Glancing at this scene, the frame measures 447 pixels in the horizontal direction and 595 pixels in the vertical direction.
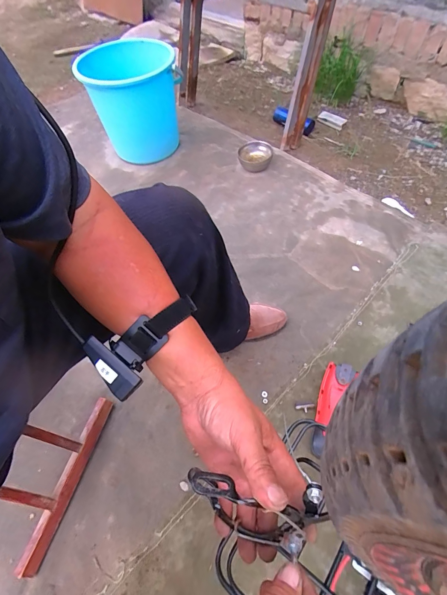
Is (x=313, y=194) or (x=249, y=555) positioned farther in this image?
(x=313, y=194)

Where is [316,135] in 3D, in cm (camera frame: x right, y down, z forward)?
(38.1, -66.6, 129.0)

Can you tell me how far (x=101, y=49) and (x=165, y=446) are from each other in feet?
4.449

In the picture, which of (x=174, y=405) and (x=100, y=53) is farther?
(x=100, y=53)

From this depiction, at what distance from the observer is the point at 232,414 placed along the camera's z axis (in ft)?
0.918

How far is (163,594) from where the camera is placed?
0.538m

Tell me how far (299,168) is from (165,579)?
4.043ft

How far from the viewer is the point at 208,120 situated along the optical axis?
1472 mm

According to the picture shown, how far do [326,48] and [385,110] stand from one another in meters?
0.479

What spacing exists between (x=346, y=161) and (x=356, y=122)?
0.256 m

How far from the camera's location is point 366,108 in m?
1.370

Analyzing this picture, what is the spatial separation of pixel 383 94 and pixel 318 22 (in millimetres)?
388

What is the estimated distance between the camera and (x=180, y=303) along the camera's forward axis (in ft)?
1.088

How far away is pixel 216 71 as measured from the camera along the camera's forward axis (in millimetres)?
1825

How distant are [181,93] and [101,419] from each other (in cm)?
158.3

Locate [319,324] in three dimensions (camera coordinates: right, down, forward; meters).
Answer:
(0.247, 0.069, 0.809)

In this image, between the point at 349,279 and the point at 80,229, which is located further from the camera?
the point at 349,279

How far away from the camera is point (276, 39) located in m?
1.762

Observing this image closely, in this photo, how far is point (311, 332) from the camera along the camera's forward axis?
31.56 inches

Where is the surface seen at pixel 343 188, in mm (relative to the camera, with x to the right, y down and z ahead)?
(419, -379, 1097)

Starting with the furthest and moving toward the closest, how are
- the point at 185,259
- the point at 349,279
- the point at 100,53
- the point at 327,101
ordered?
1. the point at 327,101
2. the point at 100,53
3. the point at 349,279
4. the point at 185,259

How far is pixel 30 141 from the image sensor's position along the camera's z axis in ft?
0.720

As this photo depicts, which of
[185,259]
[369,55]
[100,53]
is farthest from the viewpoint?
[369,55]
